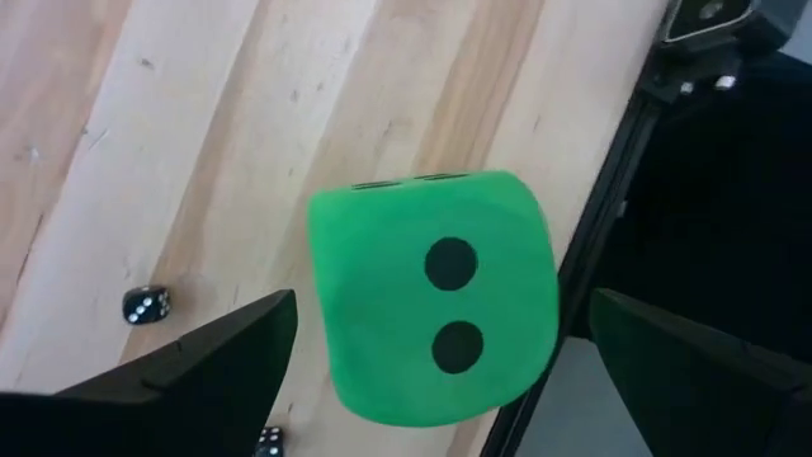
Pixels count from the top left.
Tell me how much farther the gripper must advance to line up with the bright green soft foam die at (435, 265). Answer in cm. 1.7 cm
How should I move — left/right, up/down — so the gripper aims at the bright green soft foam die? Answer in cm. 0.2 cm to the left, then 0.3 cm up
